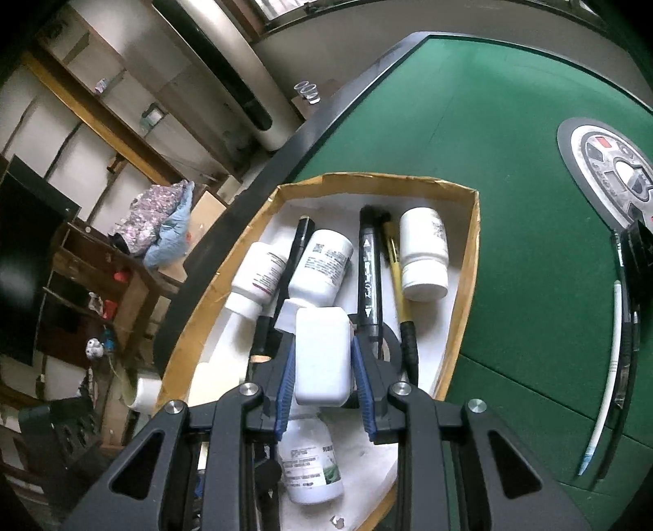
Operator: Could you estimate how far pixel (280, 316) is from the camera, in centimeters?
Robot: 16cm
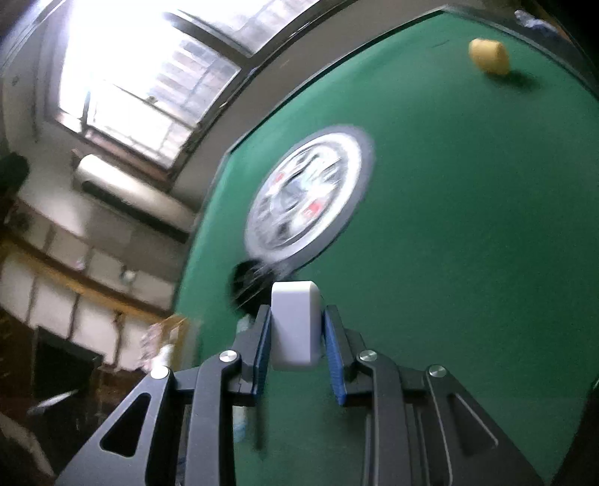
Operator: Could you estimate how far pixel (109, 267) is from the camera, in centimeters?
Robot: 149cm
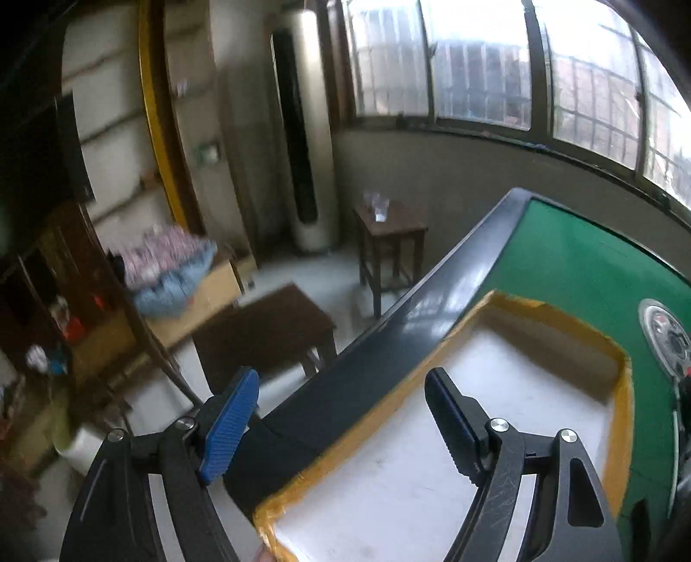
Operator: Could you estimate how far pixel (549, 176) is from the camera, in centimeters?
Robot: 90cm
